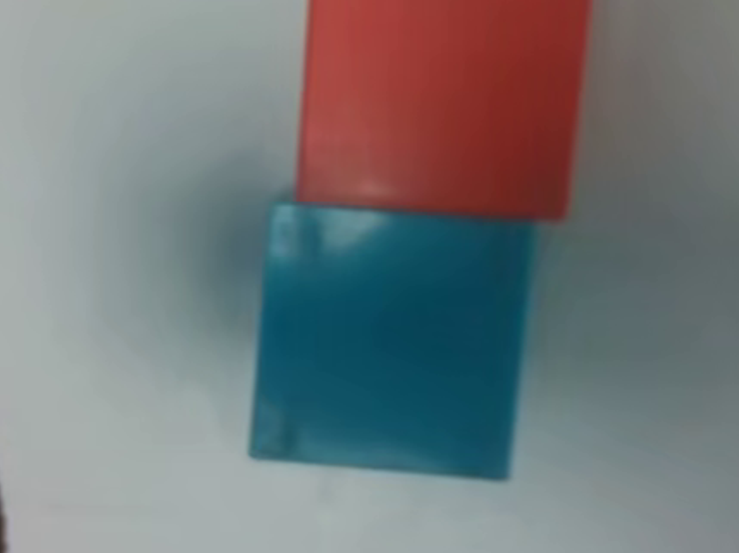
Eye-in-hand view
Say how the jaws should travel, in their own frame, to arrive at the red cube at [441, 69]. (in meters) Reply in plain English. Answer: 0.007 metres right, 0.028 metres up and 0.058 metres forward.
